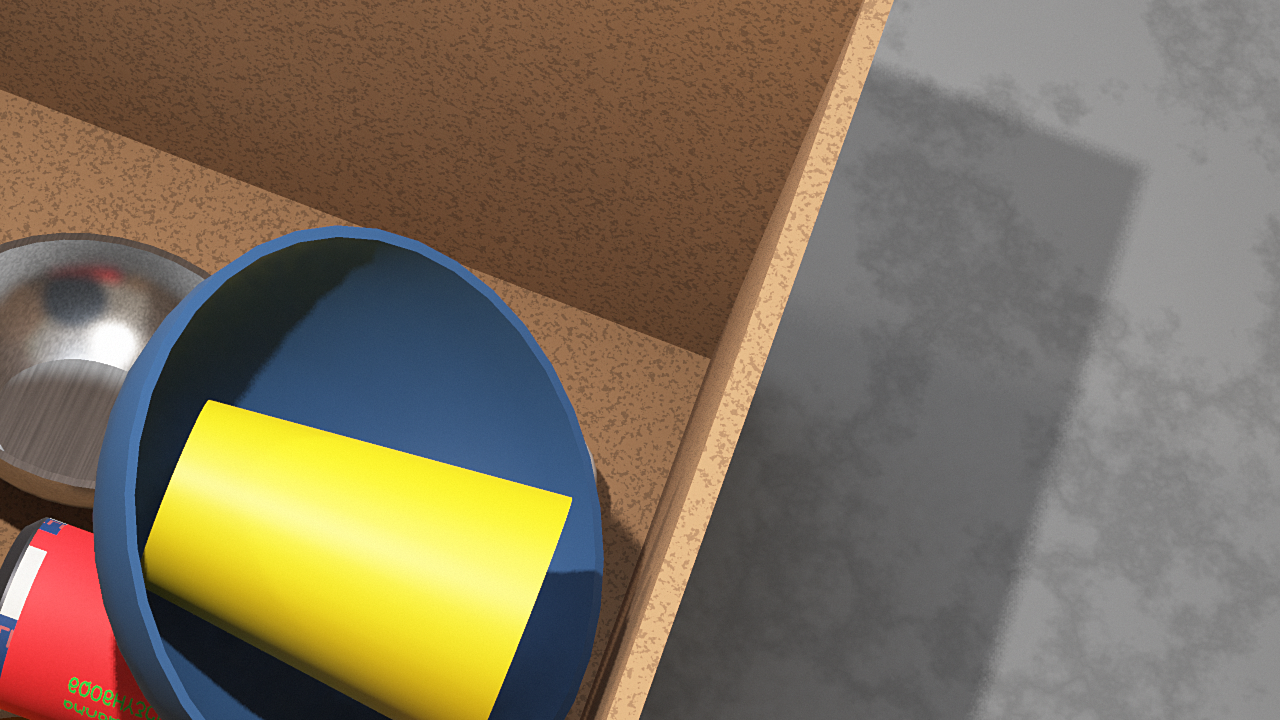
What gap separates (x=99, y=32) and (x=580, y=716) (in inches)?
9.81

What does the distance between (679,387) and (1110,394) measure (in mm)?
140

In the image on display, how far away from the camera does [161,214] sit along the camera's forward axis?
1342mm

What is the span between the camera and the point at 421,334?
116.8cm

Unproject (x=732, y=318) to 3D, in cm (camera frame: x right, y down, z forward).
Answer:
(2.7, -1.2, 128.0)

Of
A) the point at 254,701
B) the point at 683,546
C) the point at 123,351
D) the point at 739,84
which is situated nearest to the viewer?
the point at 683,546

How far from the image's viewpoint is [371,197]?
1.338m

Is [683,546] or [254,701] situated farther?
[254,701]

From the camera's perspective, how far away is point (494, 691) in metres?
1.083

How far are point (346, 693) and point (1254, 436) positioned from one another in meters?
0.389

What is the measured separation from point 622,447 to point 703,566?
1.76 inches

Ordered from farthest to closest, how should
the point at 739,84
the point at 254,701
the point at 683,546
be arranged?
1. the point at 739,84
2. the point at 254,701
3. the point at 683,546

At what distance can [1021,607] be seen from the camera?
1.336 metres

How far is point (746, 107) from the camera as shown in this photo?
4.066 feet

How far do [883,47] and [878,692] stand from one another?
0.760 ft

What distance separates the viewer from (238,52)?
1.295m

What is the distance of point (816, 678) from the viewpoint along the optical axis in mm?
1311

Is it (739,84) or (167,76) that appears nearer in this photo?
(739,84)

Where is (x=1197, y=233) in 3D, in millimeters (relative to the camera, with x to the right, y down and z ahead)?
(180, -41, 1416)

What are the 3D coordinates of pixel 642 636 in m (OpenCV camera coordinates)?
(0.001, 0.067, 1.058)

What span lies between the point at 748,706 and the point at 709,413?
175mm

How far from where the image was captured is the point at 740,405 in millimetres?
1095
